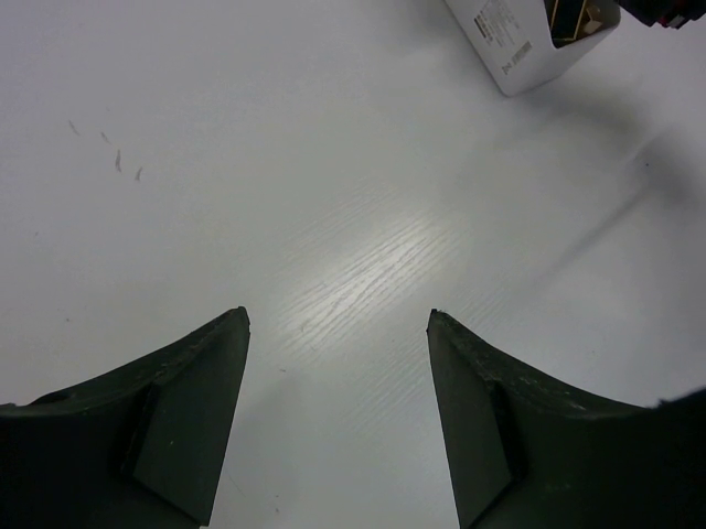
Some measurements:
Question: What's the camera depth reading for the table near x=222, y=132 (mm)? Digits only.
Answer: 342

Question: Less than 100 mm between the lens and the spot at x=214, y=180? Answer yes or no.
Answer: No.

Question: How far away does the spot at x=440, y=182 sit from the point where this was shot (mm)? Digits only.
Answer: 383

Question: If I'm looking through this camera, how far away is the spot at x=157, y=116 (mm)? Digits only.
Answer: 332

Question: Is the spot at x=228, y=431 more distant from the camera than 190 mm? Answer yes or no.
Answer: No.

